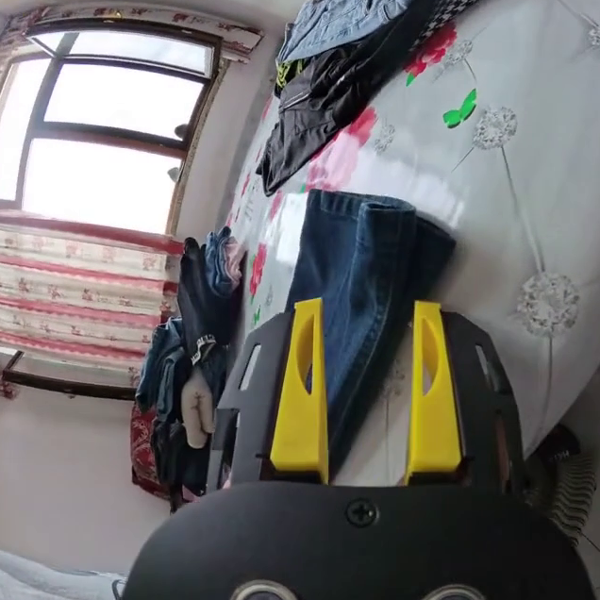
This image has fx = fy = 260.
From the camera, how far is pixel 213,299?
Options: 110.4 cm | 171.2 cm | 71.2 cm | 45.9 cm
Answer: 71.2 cm
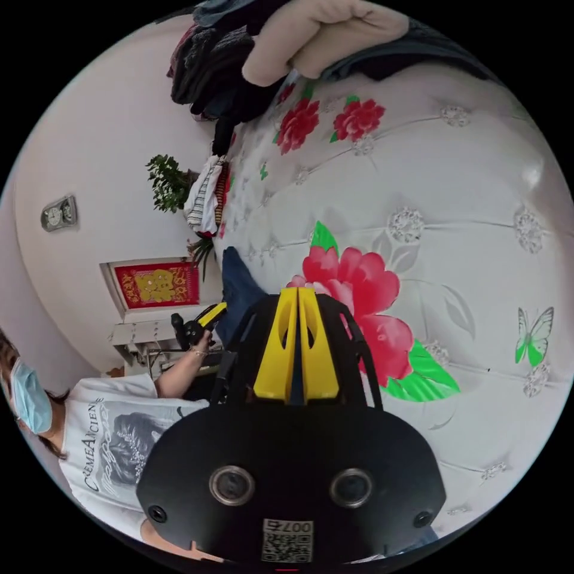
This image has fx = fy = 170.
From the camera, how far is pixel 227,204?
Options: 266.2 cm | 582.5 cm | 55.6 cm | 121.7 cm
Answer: 55.6 cm
